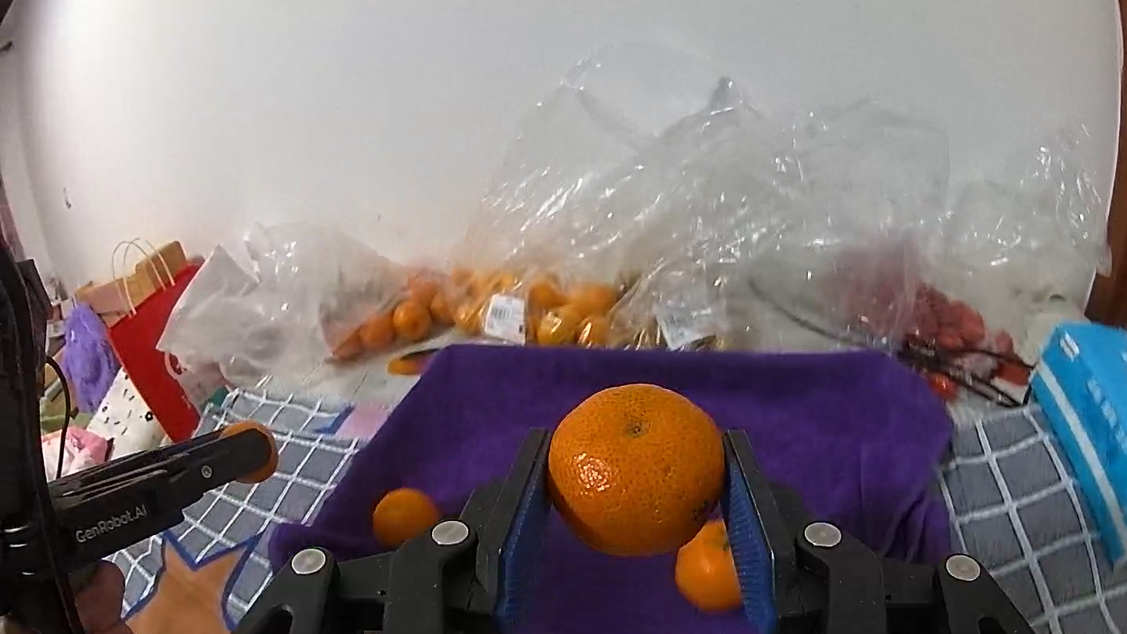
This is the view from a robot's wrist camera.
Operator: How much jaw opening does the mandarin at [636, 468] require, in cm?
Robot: 3.9cm
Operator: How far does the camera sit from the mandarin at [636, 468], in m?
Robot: 0.095m
